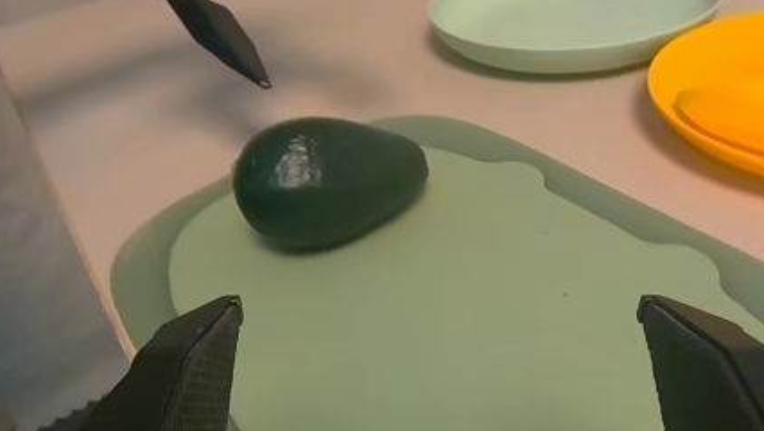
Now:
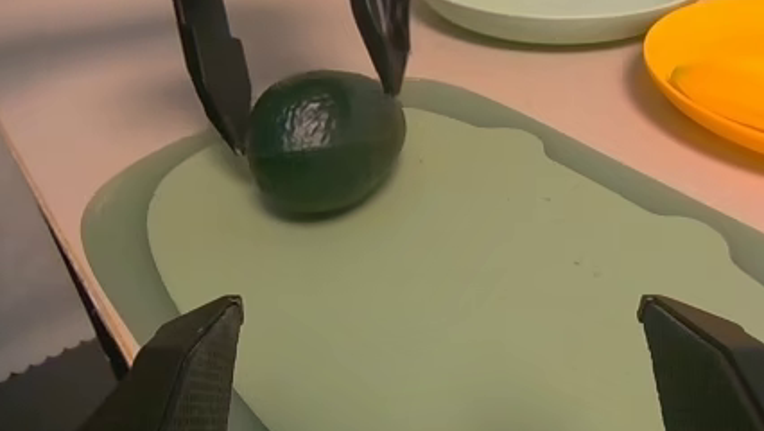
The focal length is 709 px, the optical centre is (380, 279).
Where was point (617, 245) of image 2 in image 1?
[607, 274]
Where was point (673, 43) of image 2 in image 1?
[677, 69]
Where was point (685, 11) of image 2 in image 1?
[692, 35]
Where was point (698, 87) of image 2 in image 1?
[700, 111]
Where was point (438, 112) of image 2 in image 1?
[444, 148]
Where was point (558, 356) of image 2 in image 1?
[537, 387]
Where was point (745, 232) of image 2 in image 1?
[738, 257]
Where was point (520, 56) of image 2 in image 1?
[532, 88]
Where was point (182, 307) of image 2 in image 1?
hidden
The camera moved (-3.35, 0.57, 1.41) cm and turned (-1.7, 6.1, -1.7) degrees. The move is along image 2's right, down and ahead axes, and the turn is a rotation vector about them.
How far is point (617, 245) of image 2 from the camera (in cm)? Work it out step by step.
Match in image 1: (607, 274)
Lens distortion: small
Corrected for the turn = (607, 274) rotated by (1.7, -6.1, 1.7) degrees = (527, 259)
Disparity in x = 527 - 617 = -90 px
Pixels from centre = 527 - 380 = 147 px
Depth = (focal length · move right - pixels from centre · move ahead) / disparity = (709 · (-3.35) - 147 · 1.41) / (-90) = (-2375.15 - 207.27) / (-90) = -2582.42 / (-90) = 28.7 cm
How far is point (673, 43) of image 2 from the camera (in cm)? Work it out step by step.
Match in image 1: (677, 69)
Lens distortion: small
Corrected for the turn = (677, 69) rotated by (1.7, -6.1, 1.7) degrees = (600, 62)
Disparity in x = 600 - 673 = -73 px
Pixels from centre = 600 - 380 = 220 px
Depth = (focal length · move right - pixels from centre · move ahead) / disparity = (709 · (-3.35) - 220 · 1.41) / (-73) = (-2375.15 - 310.2) / (-73) = -2685.35 / (-73) = 36.8 cm
